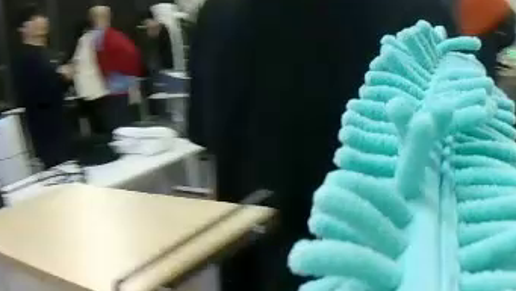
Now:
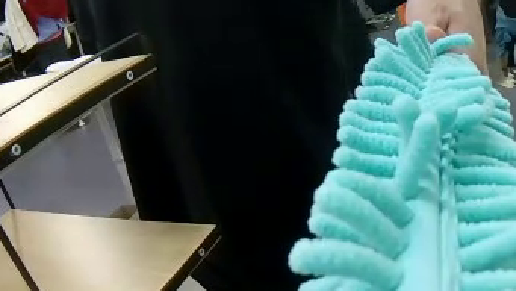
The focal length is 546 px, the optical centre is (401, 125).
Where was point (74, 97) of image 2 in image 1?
[211, 246]
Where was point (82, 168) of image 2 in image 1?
hidden
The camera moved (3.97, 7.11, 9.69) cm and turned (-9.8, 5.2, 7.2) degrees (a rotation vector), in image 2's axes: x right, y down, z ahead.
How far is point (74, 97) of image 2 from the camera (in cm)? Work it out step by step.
Same point in image 1: (211, 246)
Lens distortion: too large to triangulate
Depth by eye ≈ 34.4 cm
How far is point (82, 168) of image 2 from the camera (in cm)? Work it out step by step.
Same point in image 1: hidden, so can't triangulate
Depth by eye ≈ 310.3 cm
